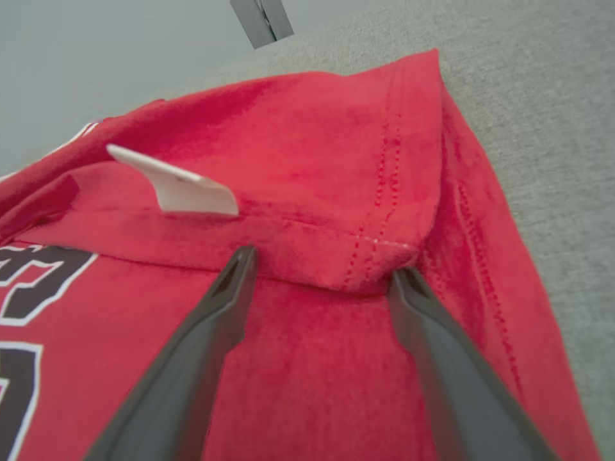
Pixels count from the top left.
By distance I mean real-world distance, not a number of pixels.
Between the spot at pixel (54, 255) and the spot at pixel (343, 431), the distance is 13.2 cm.
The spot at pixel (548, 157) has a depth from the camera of 10.2 cm.
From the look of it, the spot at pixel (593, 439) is 6.5 cm from the camera.
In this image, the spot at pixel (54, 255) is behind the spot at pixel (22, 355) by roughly 2.4 cm.
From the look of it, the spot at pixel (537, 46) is 13.3 cm from the camera.
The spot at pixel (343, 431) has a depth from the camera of 7.8 cm.
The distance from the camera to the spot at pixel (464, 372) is 6.4 cm.
